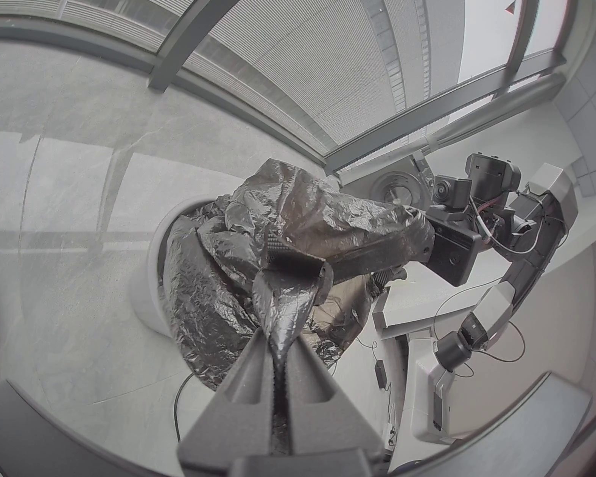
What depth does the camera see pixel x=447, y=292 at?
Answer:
130.0 centimetres from the camera.
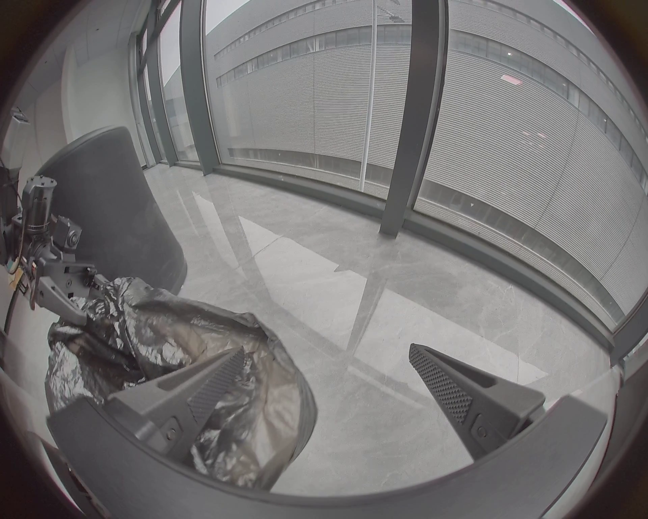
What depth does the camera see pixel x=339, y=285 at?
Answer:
42.8 centimetres from the camera.
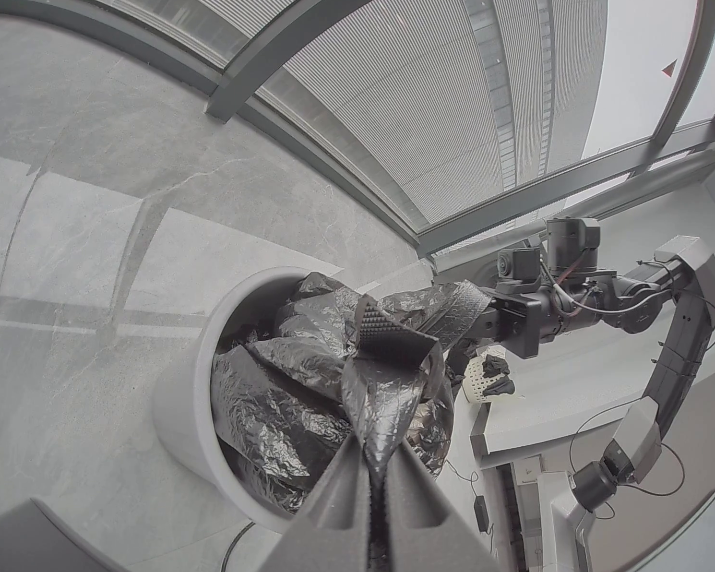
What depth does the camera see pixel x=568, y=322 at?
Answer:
20.5 centimetres from the camera.
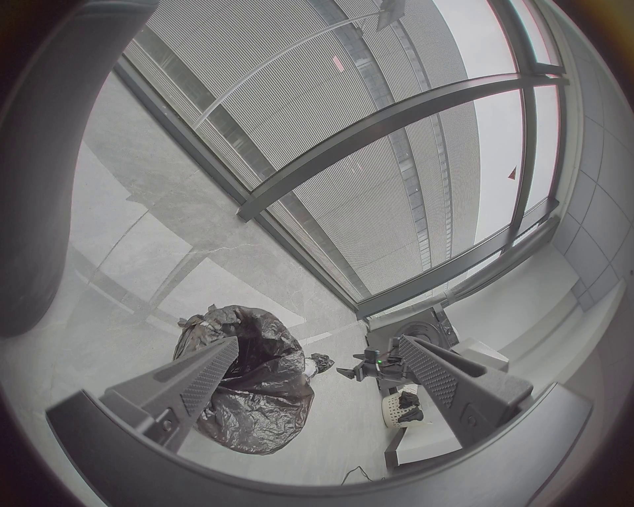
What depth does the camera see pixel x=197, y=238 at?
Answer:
49.5 centimetres from the camera.
